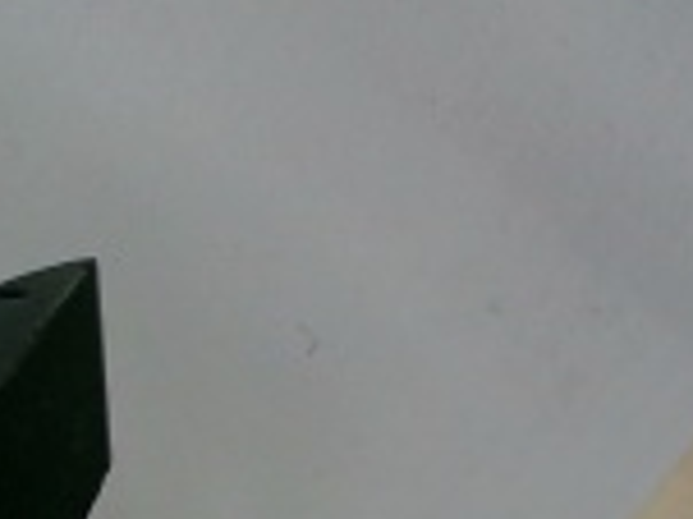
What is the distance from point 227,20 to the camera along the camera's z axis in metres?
0.28

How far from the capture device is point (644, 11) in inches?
10.58

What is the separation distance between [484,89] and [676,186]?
2.30 inches

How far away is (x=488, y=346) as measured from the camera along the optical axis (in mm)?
281

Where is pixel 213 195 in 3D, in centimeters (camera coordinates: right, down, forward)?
(-3.8, -1.8, 28.4)

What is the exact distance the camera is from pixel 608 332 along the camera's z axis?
27.8 cm

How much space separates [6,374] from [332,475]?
8.71 inches

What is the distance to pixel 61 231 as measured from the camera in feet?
0.95

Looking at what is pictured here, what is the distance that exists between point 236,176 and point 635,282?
11.5 centimetres

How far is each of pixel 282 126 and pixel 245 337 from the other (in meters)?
0.06

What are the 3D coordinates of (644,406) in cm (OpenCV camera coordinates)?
(8.3, 4.1, 27.9)

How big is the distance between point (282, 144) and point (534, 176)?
0.231ft

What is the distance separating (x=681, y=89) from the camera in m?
0.27

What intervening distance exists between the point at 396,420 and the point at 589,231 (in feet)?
0.25

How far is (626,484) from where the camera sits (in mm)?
282

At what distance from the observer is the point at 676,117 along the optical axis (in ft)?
0.89

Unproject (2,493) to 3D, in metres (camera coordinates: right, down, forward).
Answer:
(-0.025, 0.017, 0.073)

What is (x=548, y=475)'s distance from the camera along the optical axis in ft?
0.93
